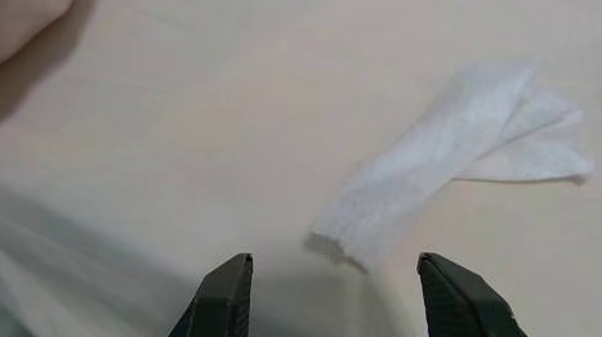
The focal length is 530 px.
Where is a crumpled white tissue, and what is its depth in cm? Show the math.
Pixel: (450, 157)
Opposite edges: (323, 209), (571, 104)
Size in the image = √((571 − 323)² + (209 − 104)²) = 269 px
Actual size ≈ 10.3 cm
Depth = focal length × actual size ÷ size in the image = 530 × 10.3 ÷ 269 = 20.3 cm
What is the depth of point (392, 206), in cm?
19.1
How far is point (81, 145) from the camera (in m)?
0.23
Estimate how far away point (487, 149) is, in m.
0.20
